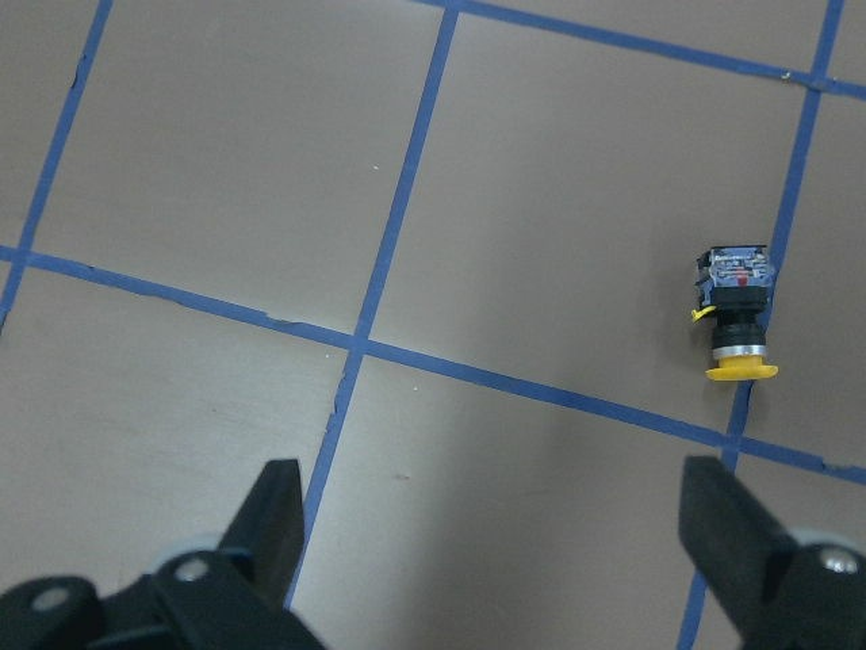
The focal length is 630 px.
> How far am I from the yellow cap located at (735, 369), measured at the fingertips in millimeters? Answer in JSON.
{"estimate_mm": 250}
